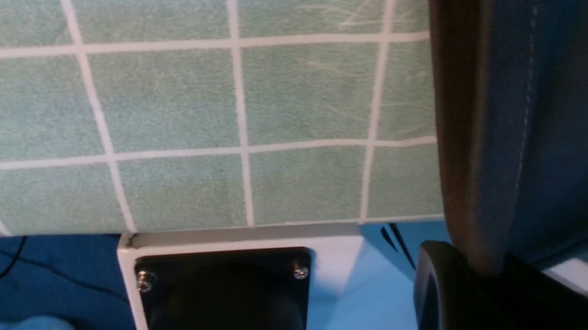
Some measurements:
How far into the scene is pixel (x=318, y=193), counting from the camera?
0.170 meters

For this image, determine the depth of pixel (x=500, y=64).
0.107 meters

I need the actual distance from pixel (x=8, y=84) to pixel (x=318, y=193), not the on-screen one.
0.114 meters

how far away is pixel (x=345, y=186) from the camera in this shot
0.169 meters

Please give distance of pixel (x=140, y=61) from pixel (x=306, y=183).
0.075 meters

